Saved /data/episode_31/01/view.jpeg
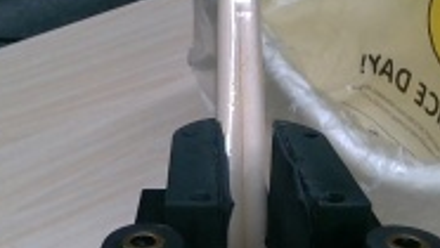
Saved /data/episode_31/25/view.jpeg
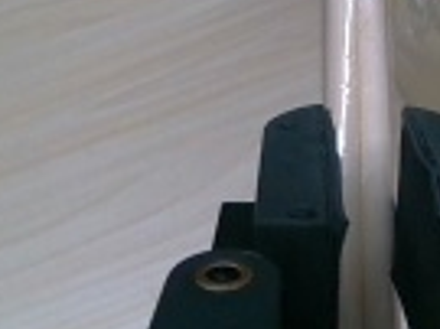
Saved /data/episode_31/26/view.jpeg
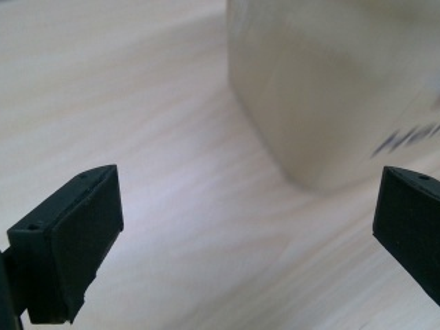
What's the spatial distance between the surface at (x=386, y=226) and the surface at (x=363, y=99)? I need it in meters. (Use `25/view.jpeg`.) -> 0.022 m
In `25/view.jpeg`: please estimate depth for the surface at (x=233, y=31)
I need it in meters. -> 0.354 m
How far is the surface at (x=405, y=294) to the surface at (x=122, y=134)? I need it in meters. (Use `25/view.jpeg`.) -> 0.243 m
